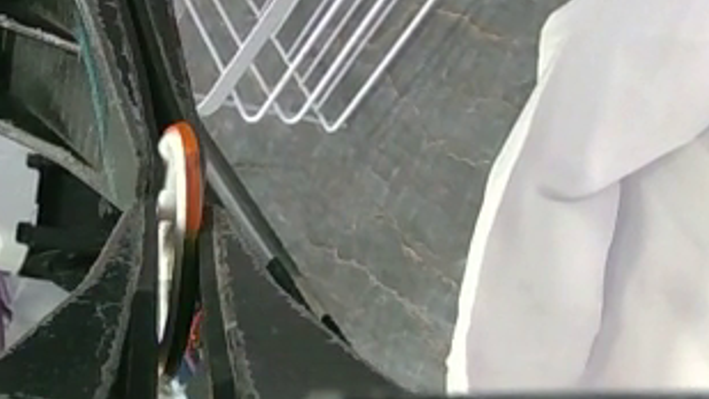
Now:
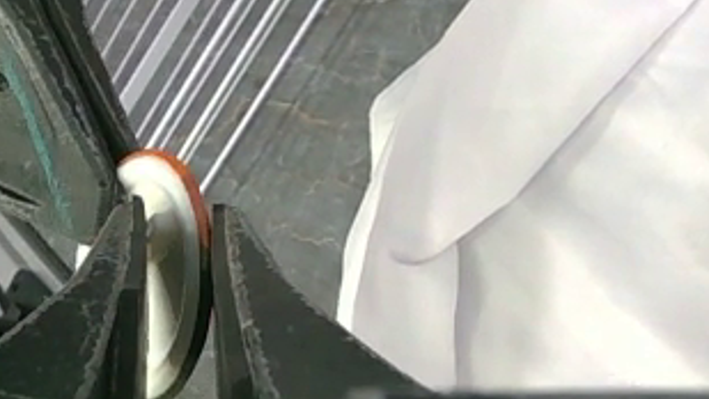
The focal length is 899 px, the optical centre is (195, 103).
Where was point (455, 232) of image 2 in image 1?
[618, 171]
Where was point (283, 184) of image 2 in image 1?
[443, 99]
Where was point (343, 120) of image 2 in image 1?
[514, 36]
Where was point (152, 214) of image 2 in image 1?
moved
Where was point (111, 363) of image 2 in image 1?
on the gripper
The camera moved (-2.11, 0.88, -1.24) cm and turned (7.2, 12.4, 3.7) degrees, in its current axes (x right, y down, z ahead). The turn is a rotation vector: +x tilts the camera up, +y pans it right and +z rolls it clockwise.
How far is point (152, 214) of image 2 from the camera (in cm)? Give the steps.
Same point in image 1: it moved, so can't triangulate
Depth ≈ 15.6 cm
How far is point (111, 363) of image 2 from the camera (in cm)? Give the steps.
Same point in image 1: it moves with the camera, so can't triangulate
Depth ≈ 8.7 cm
